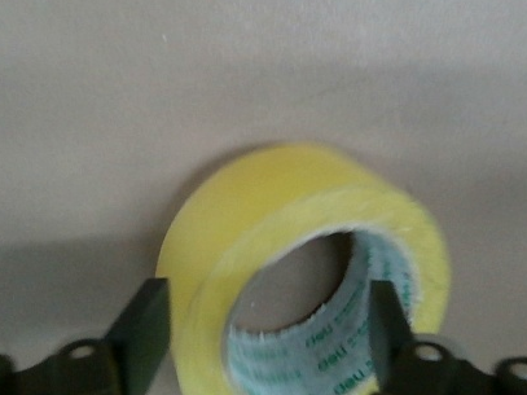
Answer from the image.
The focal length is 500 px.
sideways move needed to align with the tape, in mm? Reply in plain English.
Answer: That's 10 millimetres to the right.
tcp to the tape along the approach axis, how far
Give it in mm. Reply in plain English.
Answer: Still 46 millimetres.
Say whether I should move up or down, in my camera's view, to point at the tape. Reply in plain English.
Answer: That's a move down.
